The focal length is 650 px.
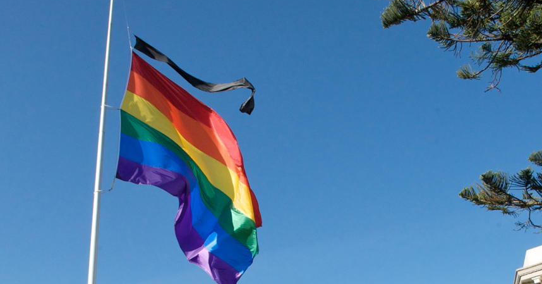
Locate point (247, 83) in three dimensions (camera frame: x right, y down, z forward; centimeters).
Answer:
(-29, -71, 798)

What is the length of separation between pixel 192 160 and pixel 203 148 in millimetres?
325

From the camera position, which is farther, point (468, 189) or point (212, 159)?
point (468, 189)

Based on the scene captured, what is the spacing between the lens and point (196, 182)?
698 centimetres

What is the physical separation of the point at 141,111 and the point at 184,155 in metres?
0.66

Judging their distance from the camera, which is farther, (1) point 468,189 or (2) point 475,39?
(1) point 468,189

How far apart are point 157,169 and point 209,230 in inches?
31.9

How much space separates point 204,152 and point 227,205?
686 mm

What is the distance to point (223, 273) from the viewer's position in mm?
6593

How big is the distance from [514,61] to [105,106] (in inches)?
203

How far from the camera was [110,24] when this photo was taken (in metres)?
7.24

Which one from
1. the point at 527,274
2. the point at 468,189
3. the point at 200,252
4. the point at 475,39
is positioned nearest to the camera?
the point at 200,252

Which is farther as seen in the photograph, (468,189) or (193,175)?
(468,189)

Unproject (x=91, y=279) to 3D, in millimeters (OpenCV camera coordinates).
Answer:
(-1502, 1151, 5600)

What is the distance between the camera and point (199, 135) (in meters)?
7.46

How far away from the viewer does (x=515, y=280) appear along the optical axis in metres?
18.4

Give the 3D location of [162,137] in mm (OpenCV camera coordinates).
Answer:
(-1121, -47, 6821)

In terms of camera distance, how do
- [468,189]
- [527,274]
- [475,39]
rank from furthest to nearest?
1. [527,274]
2. [468,189]
3. [475,39]

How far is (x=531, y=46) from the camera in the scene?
25.3ft

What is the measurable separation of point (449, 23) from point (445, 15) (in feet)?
0.47

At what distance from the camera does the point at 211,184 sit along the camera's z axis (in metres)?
7.19

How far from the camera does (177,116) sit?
7269 mm

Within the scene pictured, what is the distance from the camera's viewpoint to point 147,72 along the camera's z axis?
23.1ft
